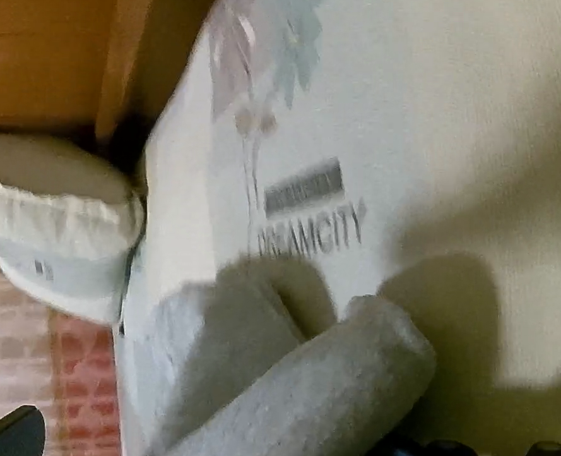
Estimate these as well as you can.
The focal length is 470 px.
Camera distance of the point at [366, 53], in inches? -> 6.2
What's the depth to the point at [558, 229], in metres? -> 0.095
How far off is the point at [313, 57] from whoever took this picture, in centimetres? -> 19.4
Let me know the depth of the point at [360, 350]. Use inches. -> 4.5
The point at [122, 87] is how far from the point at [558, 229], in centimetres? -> 47.0
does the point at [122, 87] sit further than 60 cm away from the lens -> Nope
